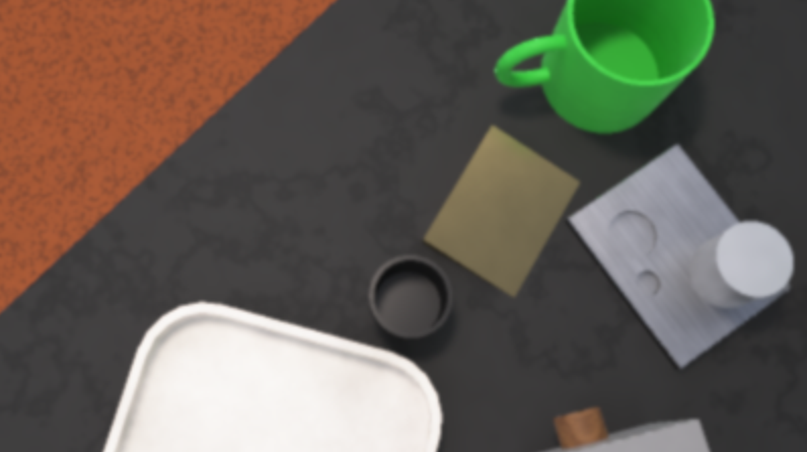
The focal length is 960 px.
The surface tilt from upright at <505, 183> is 80°.
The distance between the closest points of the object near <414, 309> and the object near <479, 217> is 1.7 centimetres.
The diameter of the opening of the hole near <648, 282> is 1.6 centimetres.
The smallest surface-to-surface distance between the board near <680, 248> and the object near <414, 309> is 9.8 centimetres.
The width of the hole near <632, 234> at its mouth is 3.3 centimetres.
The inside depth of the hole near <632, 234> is 0.6 centimetres.
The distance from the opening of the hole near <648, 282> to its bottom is 0.7 centimetres.
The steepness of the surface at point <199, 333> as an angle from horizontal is 0°.
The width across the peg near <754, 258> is 4.7 centimetres.
